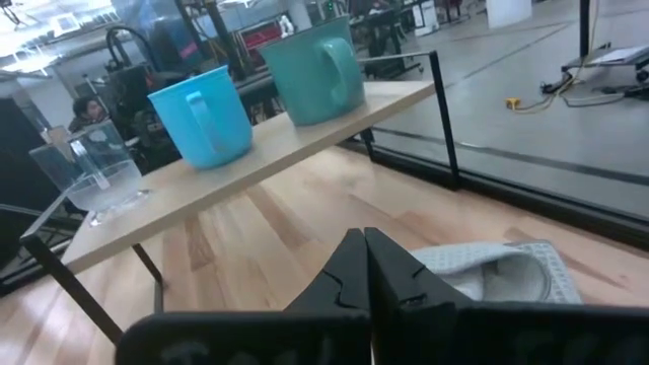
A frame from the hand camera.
Operator: Scanning sideways across the image, starting from which edge, left or right, would the blue mug at column 201, row 114 turn up later?
Robot: right
Operator: If the teal mug at column 309, row 67 and the blue mug at column 201, row 114 exchange spots in this image, where does the blue mug at column 201, row 114 sit relative to the teal mug at column 309, row 67, right or left?
Robot: right
